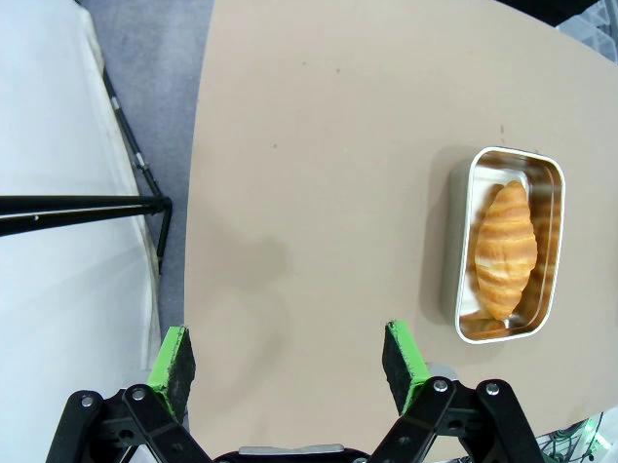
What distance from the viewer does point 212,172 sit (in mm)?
317

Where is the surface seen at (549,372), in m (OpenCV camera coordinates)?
(0.335, 0.195, 0.385)

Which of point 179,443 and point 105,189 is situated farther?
point 105,189

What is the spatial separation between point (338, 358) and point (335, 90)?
268mm

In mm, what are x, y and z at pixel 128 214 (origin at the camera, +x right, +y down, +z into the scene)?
(-423, -40, 754)

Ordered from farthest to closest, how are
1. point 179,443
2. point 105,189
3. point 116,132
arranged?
point 116,132, point 105,189, point 179,443

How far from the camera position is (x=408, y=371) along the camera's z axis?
0.349 ft

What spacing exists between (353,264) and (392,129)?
138 mm

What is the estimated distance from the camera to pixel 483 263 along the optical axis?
1.072ft

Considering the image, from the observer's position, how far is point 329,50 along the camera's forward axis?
31.5 centimetres

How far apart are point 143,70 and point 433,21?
110.0 centimetres

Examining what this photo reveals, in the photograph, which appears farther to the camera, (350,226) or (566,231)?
(566,231)

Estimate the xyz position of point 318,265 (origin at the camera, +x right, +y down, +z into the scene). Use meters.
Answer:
(0.009, 0.033, 0.337)

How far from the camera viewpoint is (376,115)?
32.7 centimetres

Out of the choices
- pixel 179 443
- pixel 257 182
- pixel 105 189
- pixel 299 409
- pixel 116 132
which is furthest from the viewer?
pixel 116 132

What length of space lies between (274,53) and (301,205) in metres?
0.151

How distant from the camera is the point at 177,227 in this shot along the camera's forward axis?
3.789 ft

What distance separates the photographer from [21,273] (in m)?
0.541

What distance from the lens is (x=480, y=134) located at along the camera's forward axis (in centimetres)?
33.9

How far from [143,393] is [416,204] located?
0.999ft

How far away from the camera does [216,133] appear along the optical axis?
12.34 inches

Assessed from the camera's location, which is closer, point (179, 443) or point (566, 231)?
point (179, 443)

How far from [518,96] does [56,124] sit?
1.027m
